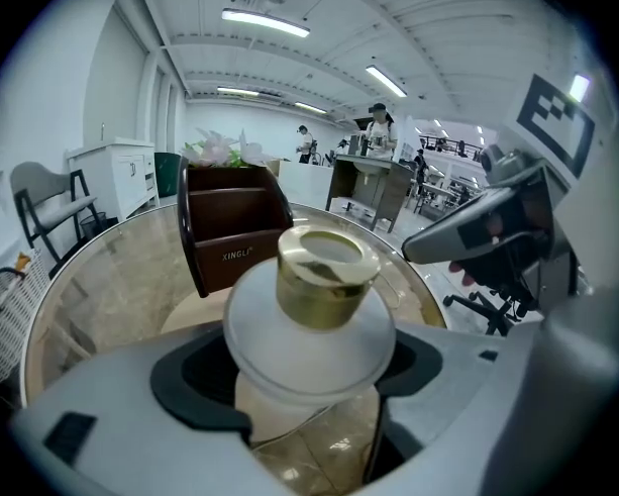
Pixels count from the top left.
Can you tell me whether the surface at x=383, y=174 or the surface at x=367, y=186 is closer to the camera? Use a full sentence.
Comparing how far the surface at x=383, y=174 and the surface at x=367, y=186 are from the camera, the nearer is the surface at x=383, y=174.
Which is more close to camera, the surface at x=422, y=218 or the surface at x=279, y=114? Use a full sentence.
Out of the surface at x=422, y=218 and the surface at x=279, y=114, closest to the camera is the surface at x=422, y=218.
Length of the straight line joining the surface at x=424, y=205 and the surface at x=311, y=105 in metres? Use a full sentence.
The Euclidean distance from the surface at x=424, y=205 to the surface at x=311, y=105 measures 4.73m.
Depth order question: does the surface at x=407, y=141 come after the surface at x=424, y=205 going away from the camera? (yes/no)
yes
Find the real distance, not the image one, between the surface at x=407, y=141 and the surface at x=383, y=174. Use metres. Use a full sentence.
The real-world distance between the surface at x=407, y=141 and the surface at x=383, y=174 is approximately 5.56m.
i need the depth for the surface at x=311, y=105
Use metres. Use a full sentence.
The distance between the lens and the surface at x=311, y=105 is 3.96m.
